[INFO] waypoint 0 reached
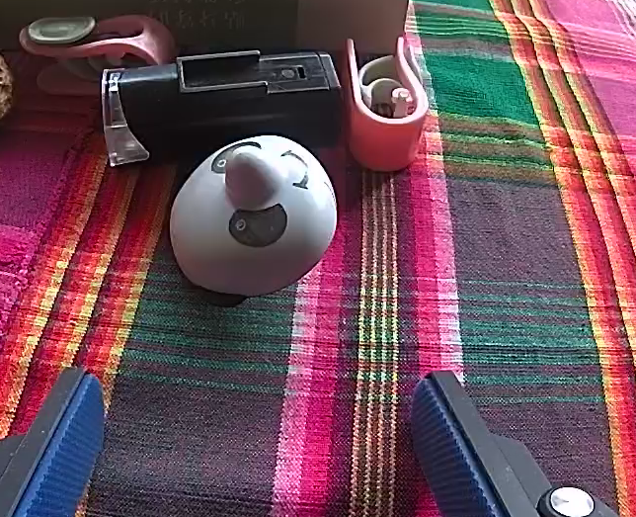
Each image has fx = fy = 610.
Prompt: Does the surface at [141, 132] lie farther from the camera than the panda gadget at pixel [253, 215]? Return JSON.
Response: {"answer": true}

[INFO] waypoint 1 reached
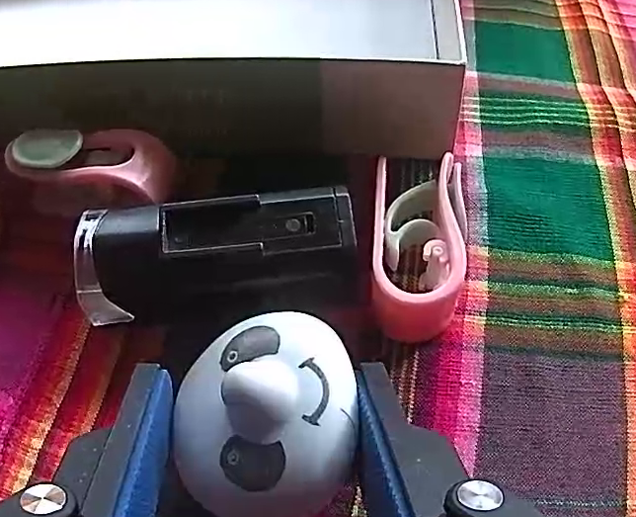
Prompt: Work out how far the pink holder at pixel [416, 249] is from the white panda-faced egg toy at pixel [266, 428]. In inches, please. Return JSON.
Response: {"answer_in": 2}

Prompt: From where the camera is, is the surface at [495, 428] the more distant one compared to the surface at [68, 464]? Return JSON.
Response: {"answer": true}

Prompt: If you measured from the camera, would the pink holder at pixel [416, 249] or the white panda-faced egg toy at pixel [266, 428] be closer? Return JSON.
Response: {"answer": "white panda-faced egg toy"}

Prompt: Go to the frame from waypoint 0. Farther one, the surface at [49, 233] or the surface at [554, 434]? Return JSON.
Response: {"answer": "surface at [49, 233]"}

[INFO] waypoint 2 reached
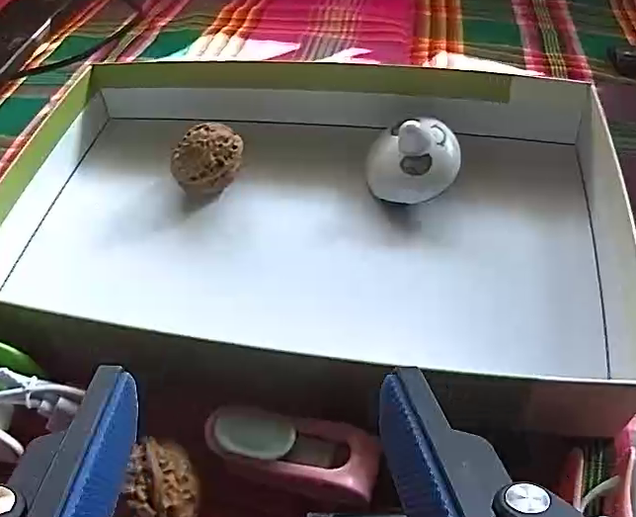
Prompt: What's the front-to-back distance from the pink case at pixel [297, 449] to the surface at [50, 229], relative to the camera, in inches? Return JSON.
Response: {"answer_in": 3}

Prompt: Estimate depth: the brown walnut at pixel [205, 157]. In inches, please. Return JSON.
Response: {"answer_in": 10}

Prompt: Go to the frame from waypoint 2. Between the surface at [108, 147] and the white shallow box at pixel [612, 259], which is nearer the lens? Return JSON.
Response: {"answer": "white shallow box at pixel [612, 259]"}

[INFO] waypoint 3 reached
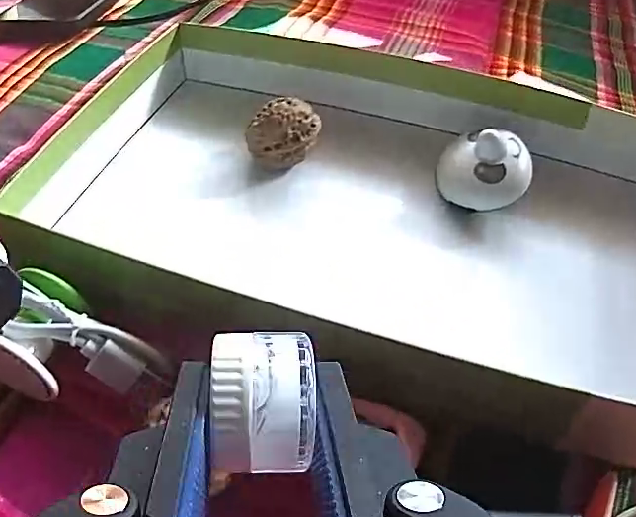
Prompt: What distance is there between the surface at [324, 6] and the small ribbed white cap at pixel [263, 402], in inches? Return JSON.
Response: {"answer_in": 13}

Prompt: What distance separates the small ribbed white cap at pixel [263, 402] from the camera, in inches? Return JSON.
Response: {"answer_in": 4}

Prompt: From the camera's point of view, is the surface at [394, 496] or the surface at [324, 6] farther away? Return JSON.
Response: {"answer": "surface at [324, 6]"}

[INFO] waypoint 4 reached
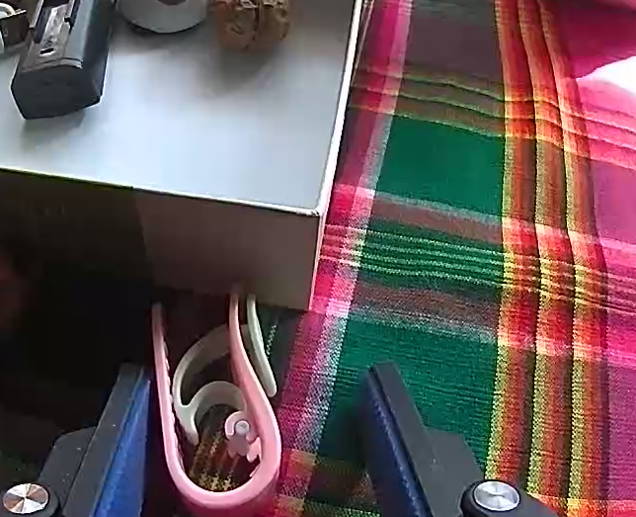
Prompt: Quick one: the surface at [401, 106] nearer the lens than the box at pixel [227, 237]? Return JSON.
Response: {"answer": false}

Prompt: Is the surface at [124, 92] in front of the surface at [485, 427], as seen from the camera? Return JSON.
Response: {"answer": false}

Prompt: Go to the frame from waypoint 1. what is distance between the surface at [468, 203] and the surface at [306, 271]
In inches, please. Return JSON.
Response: {"answer_in": 2}

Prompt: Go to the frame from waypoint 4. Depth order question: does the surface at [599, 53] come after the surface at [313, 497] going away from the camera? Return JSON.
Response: {"answer": true}

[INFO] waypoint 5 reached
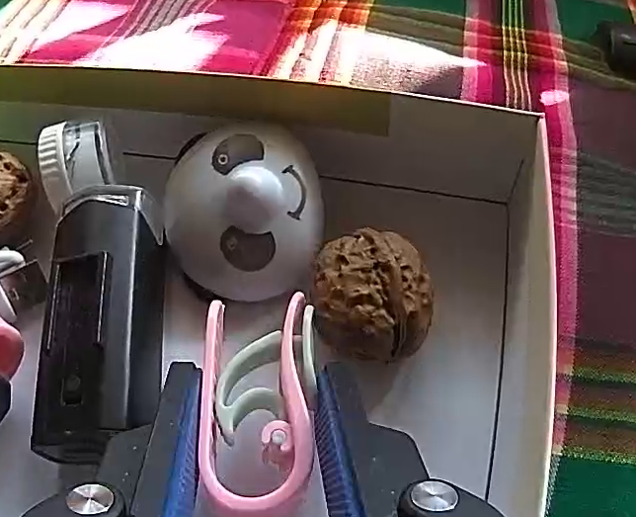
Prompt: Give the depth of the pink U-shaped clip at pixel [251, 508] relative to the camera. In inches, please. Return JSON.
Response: {"answer_in": 4}

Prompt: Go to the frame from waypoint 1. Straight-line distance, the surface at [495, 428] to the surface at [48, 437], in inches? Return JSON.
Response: {"answer_in": 4}

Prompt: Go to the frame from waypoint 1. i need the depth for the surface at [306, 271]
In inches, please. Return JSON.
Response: {"answer_in": 5}

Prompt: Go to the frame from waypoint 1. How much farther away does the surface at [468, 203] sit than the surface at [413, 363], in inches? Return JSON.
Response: {"answer_in": 1}

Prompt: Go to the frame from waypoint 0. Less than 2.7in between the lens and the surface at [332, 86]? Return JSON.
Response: {"answer": false}

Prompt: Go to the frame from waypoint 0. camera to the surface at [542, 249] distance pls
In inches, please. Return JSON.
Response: {"answer_in": 6}

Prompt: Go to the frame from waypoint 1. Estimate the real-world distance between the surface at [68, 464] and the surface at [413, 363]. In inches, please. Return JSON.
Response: {"answer_in": 3}

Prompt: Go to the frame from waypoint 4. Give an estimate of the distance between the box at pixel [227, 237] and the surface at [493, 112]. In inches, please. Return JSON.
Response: {"answer_in": 4}

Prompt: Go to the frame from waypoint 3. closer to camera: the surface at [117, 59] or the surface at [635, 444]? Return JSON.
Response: {"answer": "surface at [635, 444]"}

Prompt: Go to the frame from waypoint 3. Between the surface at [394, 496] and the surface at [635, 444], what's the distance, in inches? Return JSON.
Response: {"answer_in": 5}

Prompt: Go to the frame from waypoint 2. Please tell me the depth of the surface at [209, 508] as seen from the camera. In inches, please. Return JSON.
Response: {"answer_in": 7}

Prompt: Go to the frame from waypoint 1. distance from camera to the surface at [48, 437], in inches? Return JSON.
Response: {"answer_in": 5}

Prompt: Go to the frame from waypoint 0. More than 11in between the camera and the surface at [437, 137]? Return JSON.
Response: {"answer": false}

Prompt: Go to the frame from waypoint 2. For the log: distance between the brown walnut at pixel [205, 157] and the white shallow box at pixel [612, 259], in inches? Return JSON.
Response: {"answer_in": 6}

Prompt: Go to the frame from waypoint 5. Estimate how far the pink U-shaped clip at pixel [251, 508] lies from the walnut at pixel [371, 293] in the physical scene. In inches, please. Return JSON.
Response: {"answer_in": 2}

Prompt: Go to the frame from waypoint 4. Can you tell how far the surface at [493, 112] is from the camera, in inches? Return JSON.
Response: {"answer_in": 8}

